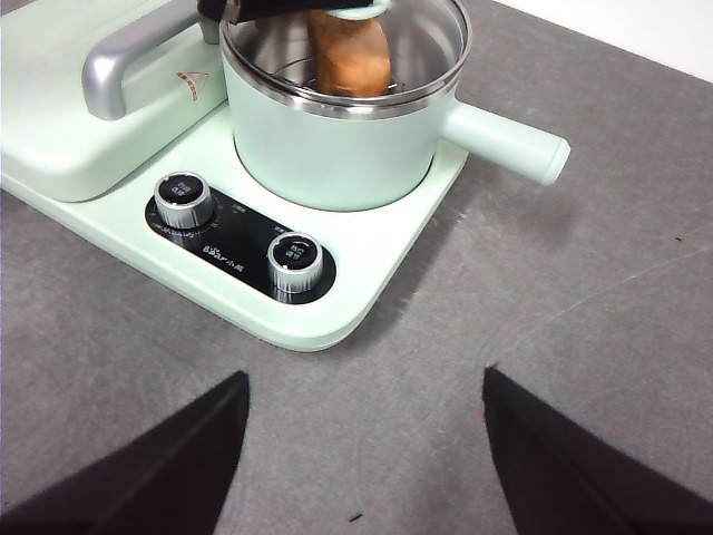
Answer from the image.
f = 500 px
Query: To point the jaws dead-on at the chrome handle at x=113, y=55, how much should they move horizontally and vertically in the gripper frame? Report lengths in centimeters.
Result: left by 15.2; up by 8.0
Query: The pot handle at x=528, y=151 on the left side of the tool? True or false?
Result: False.
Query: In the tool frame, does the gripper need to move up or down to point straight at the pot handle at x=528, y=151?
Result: up
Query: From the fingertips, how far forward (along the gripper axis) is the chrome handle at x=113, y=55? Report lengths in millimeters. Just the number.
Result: 224
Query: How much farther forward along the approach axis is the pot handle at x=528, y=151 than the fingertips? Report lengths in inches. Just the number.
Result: 8.4
